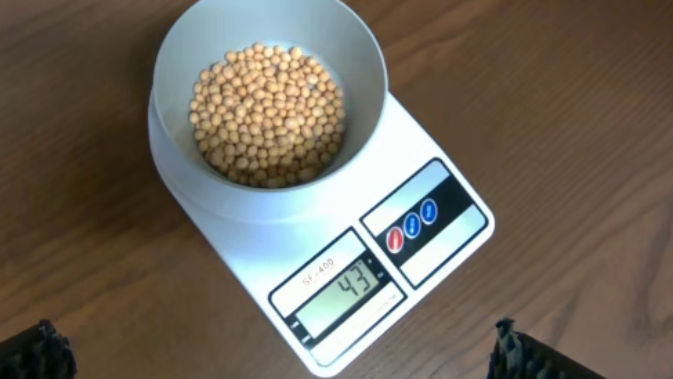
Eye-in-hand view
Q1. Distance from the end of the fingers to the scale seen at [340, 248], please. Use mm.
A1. approx. 182 mm

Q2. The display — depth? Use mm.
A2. approx. 271 mm

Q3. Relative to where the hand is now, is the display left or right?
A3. right

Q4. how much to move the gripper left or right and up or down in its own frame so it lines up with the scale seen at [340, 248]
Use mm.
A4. 35 mm right, 75 mm down

